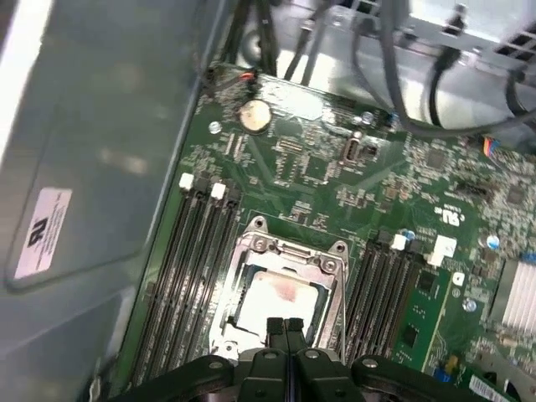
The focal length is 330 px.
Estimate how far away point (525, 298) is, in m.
0.207
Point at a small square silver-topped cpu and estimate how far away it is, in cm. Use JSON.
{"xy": [276, 293], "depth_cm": 21.0}
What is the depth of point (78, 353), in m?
0.168
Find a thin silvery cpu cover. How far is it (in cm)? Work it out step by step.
Position in the image: (289, 252)
Endpoints: (222, 285), (346, 289)
Apparent span = sqrt((346 - 222)^2 + (289 - 285)^2) = 124 px
Physical span: about 8.0 cm
Distance = focal length * physical span / apparent span = 330 * 8.0 / 124 = 21.3 cm
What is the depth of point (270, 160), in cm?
21.9
